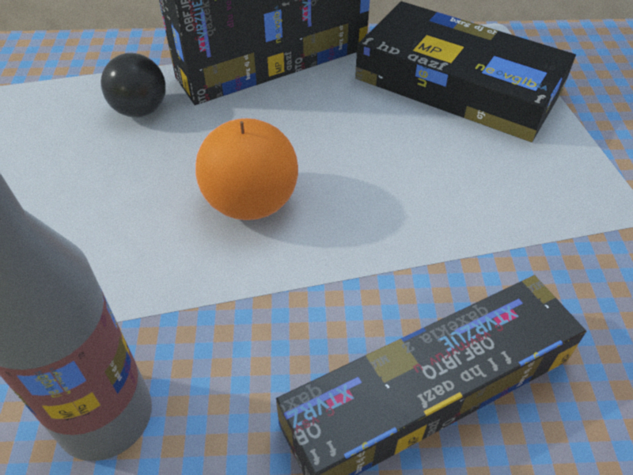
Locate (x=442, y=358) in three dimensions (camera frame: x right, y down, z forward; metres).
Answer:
(0.075, 0.072, 0.363)

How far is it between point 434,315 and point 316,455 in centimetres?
14.7

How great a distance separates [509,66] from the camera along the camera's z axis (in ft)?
1.808

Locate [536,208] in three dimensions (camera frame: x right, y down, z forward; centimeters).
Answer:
(17.9, -2.3, 49.4)

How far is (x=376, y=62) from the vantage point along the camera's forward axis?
578 mm

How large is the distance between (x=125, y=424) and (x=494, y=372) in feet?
0.709

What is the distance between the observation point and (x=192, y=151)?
53.7cm

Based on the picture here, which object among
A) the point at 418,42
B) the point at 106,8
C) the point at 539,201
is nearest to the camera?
the point at 539,201

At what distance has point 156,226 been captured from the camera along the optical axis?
1.580 ft

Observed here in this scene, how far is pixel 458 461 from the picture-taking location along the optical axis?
0.363 metres

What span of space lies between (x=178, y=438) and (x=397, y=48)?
39.2 centimetres

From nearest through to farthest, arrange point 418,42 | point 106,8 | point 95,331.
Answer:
point 95,331, point 418,42, point 106,8

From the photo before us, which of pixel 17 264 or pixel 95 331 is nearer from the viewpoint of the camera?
pixel 17 264

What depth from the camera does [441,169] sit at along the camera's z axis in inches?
20.58

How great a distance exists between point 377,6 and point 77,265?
0.813 meters

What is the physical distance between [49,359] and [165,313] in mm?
156

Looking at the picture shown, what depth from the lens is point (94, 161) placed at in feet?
1.736

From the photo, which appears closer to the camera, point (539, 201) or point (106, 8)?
point (539, 201)

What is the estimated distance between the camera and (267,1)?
0.539m

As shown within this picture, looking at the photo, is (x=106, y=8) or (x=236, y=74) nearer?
(x=236, y=74)

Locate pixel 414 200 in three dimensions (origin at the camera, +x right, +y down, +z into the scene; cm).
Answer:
(8.0, -3.0, 49.9)

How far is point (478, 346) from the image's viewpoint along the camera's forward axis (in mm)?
368

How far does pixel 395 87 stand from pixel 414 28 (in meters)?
0.061
